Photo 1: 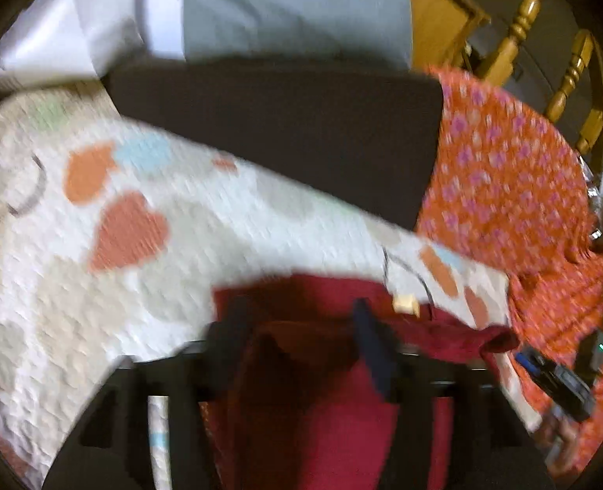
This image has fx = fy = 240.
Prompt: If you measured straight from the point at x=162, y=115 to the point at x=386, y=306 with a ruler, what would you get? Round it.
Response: Approximately 44 cm.

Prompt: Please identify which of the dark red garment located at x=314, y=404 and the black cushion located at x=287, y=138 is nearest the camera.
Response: The dark red garment.

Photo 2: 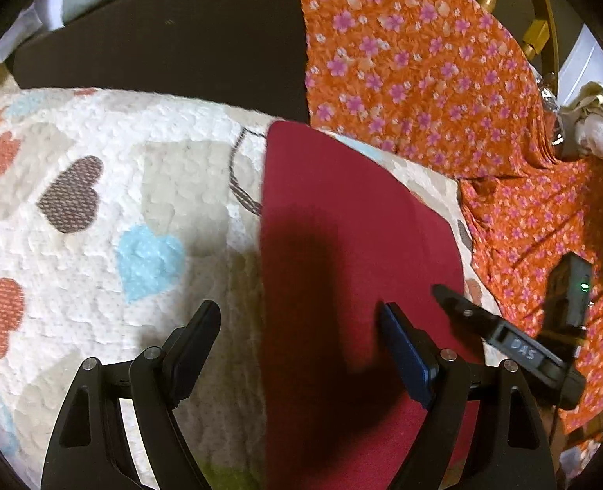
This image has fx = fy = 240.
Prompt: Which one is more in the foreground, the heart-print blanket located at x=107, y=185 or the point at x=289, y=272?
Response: The point at x=289, y=272.

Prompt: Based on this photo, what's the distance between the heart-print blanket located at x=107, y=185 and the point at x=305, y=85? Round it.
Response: Approximately 29 cm.

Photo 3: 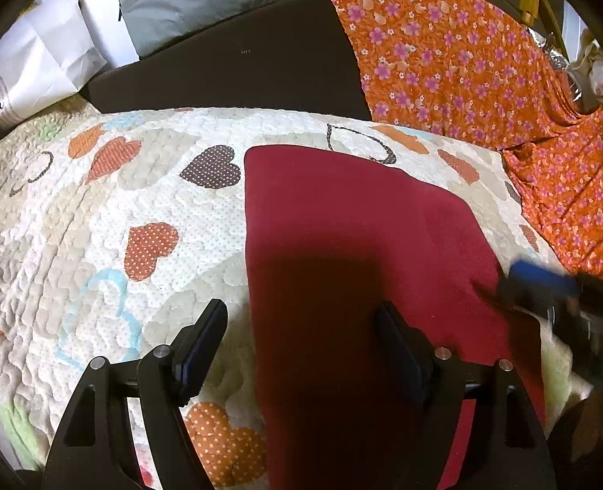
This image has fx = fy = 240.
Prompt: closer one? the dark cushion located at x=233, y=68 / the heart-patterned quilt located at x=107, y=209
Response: The heart-patterned quilt.

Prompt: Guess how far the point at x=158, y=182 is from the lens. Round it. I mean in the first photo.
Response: Approximately 25 cm.

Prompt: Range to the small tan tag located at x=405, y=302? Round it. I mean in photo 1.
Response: Approximately 29 cm.

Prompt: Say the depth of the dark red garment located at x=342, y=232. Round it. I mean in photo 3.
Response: Approximately 13 cm.

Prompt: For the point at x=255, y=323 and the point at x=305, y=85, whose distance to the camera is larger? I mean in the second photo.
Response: The point at x=305, y=85.

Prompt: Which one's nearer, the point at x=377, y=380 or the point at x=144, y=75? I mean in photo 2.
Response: The point at x=377, y=380.

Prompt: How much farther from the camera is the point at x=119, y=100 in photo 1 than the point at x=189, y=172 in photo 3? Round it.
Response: 5 cm.

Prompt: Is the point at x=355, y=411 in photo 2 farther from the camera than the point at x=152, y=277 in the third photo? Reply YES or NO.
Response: NO.

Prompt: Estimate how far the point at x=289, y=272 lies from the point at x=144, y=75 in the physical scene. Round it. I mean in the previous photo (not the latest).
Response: Approximately 35 cm.

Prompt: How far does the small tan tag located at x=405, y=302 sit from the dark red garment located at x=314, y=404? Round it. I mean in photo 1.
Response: Approximately 19 cm.

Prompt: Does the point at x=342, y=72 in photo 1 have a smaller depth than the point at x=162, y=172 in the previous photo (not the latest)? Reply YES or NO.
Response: NO.

